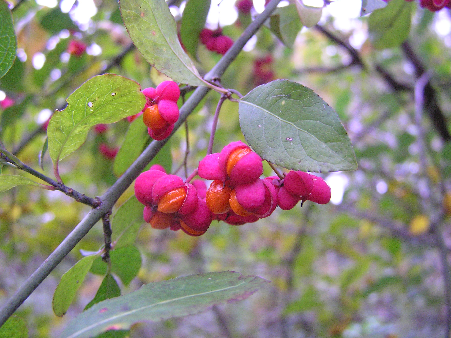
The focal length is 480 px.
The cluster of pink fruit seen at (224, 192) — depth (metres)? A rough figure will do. 0.12 metres
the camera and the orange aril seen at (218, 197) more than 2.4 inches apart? Yes
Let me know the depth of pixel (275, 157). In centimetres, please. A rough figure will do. 11 centimetres
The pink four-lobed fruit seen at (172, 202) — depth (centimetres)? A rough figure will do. 12 centimetres
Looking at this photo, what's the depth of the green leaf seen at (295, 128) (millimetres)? 111 millimetres
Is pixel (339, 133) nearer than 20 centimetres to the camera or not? Yes
